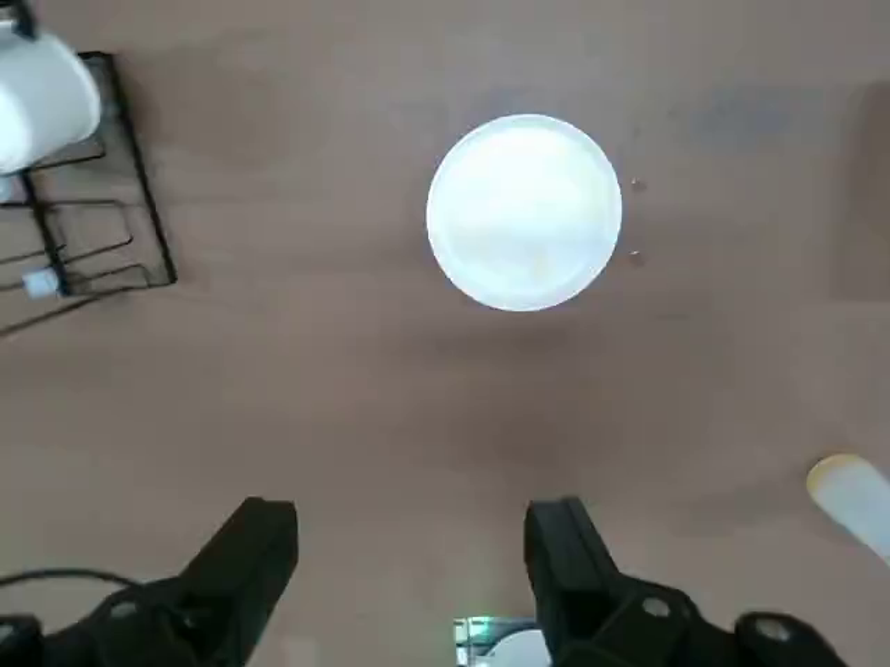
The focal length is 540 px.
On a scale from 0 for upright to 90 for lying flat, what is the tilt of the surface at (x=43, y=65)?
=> 9 deg.
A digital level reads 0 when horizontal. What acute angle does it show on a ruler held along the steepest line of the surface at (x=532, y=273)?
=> 9 deg.
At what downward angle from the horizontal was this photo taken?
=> 71 deg.
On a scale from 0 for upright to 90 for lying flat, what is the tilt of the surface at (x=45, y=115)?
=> 7 deg.
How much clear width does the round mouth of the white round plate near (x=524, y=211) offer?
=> 17 centimetres.
